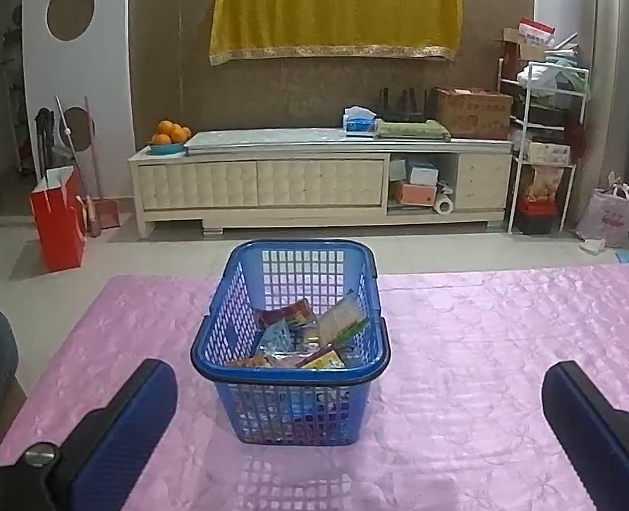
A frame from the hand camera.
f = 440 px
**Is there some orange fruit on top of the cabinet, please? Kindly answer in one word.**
Yes

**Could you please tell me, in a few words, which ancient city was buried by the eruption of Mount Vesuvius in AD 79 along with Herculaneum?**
Pompeii

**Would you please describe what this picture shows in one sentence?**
A blue plastic basket with colourful packets inside sits on a pink quilted cover between two gripper fingers, with a cream cabinet and a hanging yellow cloth behind it.

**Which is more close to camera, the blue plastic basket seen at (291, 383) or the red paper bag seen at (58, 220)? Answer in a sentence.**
Of the blue plastic basket seen at (291, 383) and the red paper bag seen at (58, 220), the lower depth value goes to the blue plastic basket.

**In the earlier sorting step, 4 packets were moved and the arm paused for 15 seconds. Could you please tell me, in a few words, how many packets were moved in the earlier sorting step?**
4 packets

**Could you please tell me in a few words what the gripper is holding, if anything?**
Nothing, it is empty

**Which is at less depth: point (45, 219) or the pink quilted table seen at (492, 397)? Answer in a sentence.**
Looking at point (45, 219) and the pink quilted table seen at (492, 397), what sits nearer the lens is the pink quilted table seen at (492, 397).

